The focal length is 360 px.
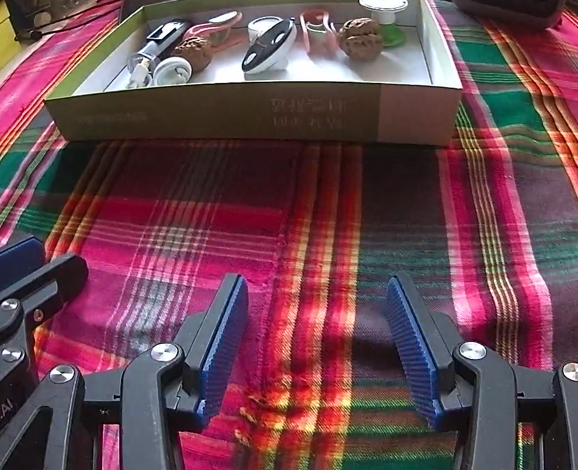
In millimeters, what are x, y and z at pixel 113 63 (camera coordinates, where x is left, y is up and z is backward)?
(143, 131, -237)

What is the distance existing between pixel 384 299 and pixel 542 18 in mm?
297

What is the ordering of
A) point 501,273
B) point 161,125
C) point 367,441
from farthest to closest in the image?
1. point 161,125
2. point 501,273
3. point 367,441

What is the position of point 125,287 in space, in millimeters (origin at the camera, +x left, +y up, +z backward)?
(70, -24, -142)

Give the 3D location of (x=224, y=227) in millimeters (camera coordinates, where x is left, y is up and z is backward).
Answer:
(28, 3, -154)

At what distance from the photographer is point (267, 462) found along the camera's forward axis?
0.100 meters

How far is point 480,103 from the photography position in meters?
0.181

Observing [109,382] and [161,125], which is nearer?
[109,382]

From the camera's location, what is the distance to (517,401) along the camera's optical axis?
59mm

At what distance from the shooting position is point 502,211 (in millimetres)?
139

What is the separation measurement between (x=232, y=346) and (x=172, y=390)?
0.088 feet

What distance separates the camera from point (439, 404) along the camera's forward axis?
6.8 centimetres

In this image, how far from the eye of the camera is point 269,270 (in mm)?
139

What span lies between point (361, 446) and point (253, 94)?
0.489 ft

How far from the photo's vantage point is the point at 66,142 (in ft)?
0.682

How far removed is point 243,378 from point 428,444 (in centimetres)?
6.6

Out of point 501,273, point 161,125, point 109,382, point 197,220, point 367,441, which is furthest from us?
point 161,125

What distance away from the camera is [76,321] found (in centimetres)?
13.5

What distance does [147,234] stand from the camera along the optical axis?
0.157 meters

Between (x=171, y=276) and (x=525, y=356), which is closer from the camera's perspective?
(x=525, y=356)

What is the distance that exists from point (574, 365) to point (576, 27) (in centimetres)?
39.0

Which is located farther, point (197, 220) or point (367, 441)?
point (197, 220)
